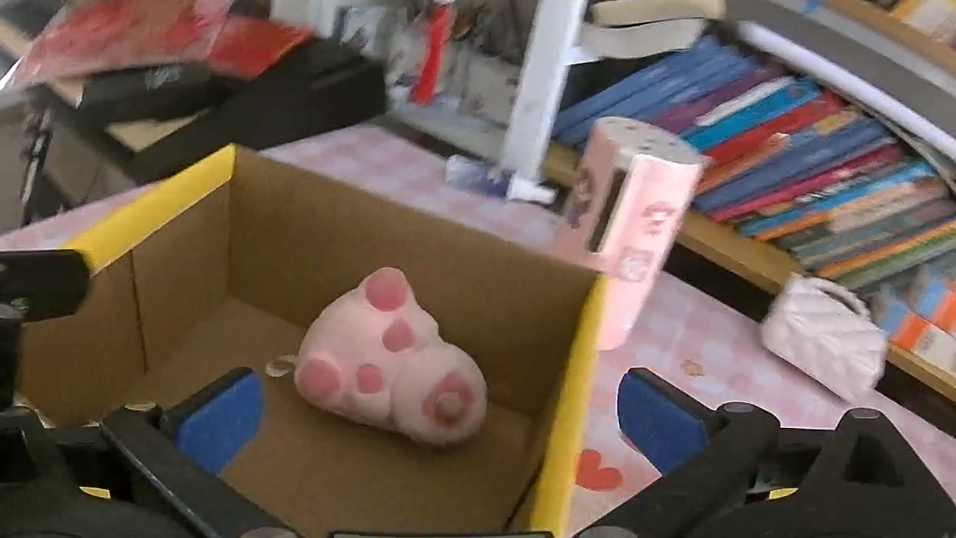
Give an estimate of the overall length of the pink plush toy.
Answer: 10.0 centimeters
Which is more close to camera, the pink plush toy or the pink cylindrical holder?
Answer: the pink plush toy
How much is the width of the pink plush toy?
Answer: 6.9 centimeters
